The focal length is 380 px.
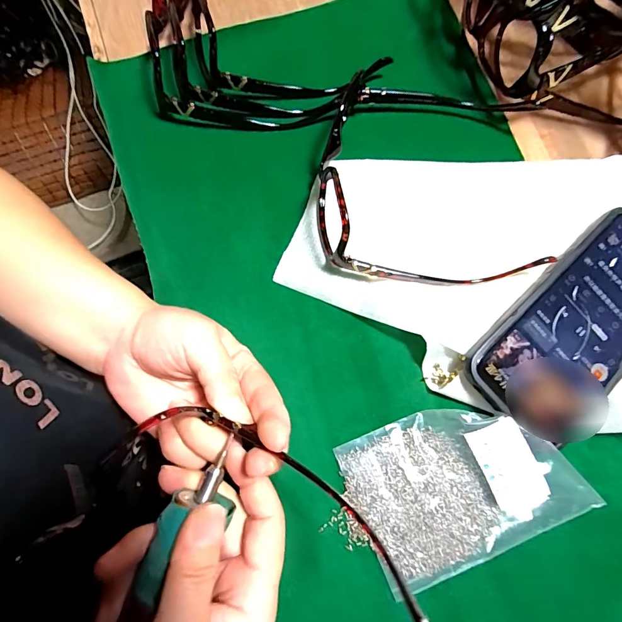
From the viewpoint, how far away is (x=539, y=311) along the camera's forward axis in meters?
0.24

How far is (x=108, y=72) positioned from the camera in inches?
12.11

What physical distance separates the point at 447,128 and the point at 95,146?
28.72 inches

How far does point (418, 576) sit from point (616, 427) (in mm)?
151

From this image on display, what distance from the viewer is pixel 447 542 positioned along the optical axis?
0.763 feet

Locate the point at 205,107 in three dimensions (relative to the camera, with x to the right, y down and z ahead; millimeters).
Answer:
(-81, -155, 292)

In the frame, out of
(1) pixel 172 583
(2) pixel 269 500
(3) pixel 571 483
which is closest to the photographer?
(1) pixel 172 583

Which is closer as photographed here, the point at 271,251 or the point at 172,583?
the point at 172,583

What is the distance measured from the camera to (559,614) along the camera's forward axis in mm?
228

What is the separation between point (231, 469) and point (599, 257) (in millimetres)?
267

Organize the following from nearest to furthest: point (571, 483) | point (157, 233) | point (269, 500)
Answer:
point (269, 500) < point (571, 483) < point (157, 233)

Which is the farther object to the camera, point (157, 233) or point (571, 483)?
point (157, 233)

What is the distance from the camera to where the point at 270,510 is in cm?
18.6

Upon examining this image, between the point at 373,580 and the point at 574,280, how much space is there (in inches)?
9.01

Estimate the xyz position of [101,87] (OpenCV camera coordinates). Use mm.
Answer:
(-165, -176, 301)

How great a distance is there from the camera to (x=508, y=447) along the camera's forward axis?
0.23 metres

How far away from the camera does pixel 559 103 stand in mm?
294

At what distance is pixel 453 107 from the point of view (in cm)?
29.2

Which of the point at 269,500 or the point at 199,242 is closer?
the point at 269,500

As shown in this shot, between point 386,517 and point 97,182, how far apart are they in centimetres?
85.3

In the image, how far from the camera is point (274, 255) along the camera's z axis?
0.907 feet

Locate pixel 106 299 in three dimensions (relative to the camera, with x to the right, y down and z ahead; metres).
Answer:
(-0.125, -0.007, 0.233)

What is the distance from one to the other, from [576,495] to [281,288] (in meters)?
0.22
